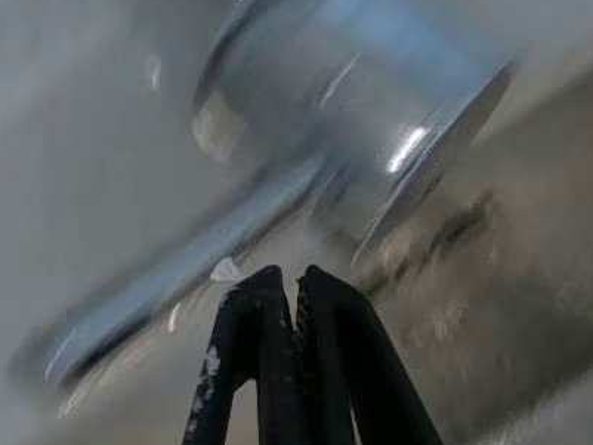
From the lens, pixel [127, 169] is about 28 cm away.
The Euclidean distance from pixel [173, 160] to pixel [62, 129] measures 4 cm.
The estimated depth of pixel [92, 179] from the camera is 28 cm.
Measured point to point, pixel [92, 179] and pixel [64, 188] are 1 cm apart.
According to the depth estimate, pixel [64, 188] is 28 cm from the camera.
